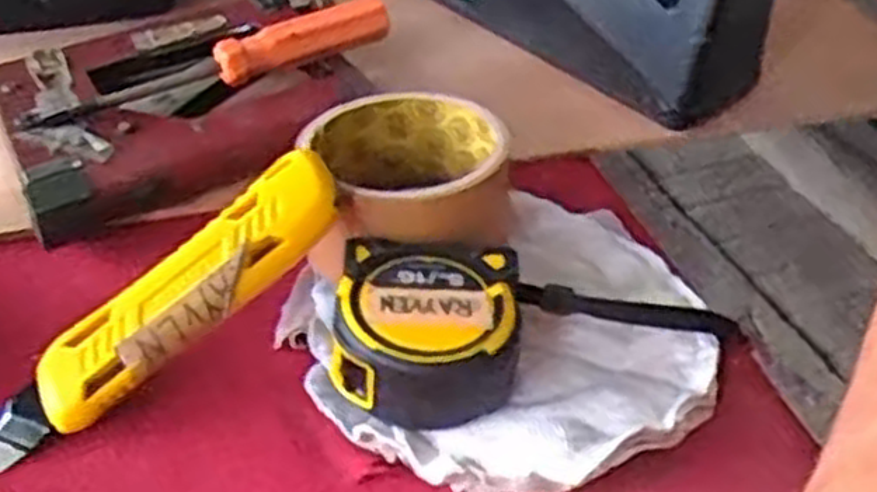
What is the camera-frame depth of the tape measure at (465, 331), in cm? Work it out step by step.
Edge pixels: (333, 310), (739, 334)
Actual size parallel to the image plane ≈ 14.9 cm
Size in pixels = √((739 − 333)² + (334 − 310)²) = 407 px
Focal length ≈ 1000 px
Depth = focal length × actual size / size in pixels = 1000 × 14.9 / 407 = 36.6 cm
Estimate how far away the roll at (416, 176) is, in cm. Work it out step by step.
Edge pixels: (295, 146), (509, 146)
Actual size parallel to the image plane ≈ 9.0 cm
Size in pixels = 509 − 295 = 214 px
Depth = focal length × actual size / size in pixels = 1000 × 9.0 / 214 = 42.1 cm
